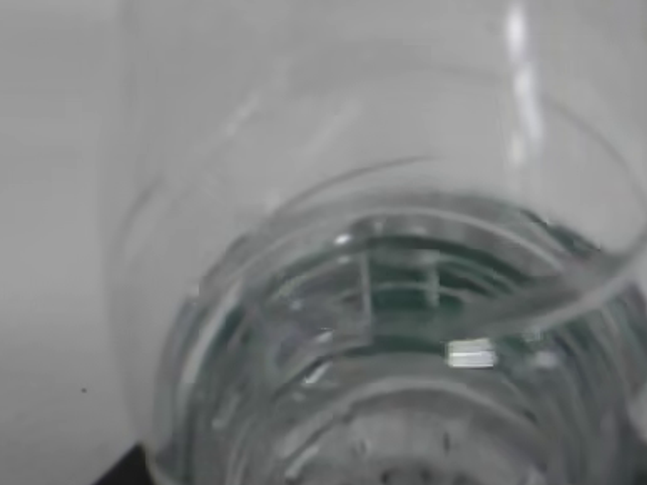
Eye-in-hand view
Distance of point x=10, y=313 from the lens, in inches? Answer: 9.1 inches from the camera.
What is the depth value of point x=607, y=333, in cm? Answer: Roughly 20.5 centimeters.
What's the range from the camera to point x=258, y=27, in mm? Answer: About 336 millimeters.
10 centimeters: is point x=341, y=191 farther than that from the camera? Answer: Yes.
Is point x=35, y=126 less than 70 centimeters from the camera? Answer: Yes.
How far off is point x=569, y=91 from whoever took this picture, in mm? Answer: Close to 289 millimeters.
